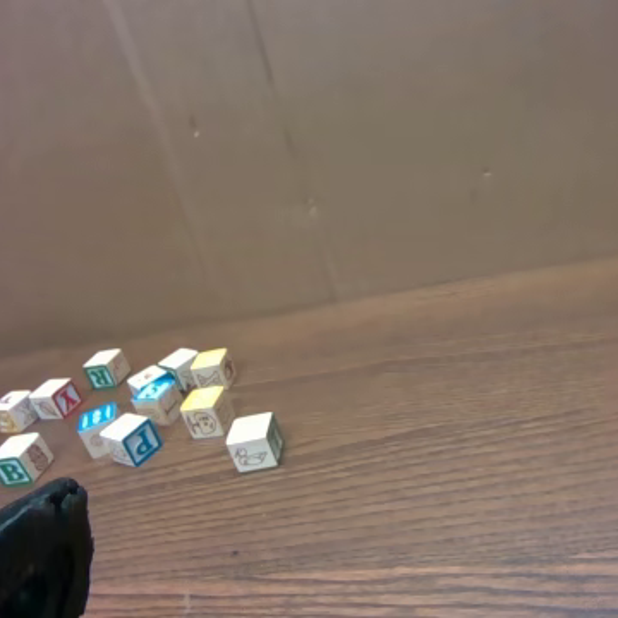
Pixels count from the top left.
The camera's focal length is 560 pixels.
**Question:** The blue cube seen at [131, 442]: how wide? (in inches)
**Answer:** 1.7 inches, roughly.

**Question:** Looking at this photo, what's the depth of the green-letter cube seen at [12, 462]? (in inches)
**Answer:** The depth is 18.1 inches.

